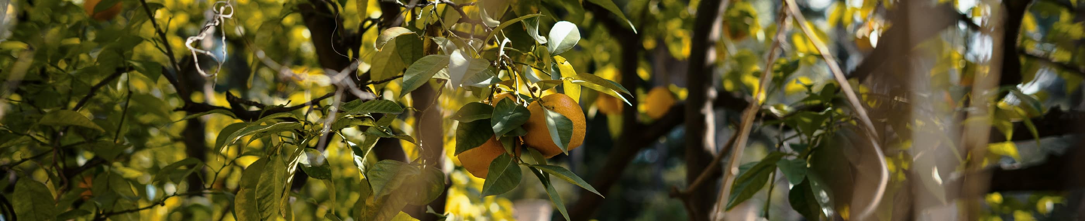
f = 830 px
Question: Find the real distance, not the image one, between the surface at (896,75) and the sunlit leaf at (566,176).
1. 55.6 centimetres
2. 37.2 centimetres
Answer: 2. 37.2 centimetres

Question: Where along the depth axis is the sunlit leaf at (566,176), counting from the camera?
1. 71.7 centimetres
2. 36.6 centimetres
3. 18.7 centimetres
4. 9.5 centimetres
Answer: 1. 71.7 centimetres

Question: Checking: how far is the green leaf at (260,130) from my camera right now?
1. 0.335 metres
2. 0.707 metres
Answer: 2. 0.707 metres

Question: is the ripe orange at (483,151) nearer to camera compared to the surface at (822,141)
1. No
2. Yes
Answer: 2. Yes

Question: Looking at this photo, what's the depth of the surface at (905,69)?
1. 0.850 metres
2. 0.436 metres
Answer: 1. 0.850 metres

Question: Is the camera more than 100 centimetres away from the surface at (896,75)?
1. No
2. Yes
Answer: 1. No

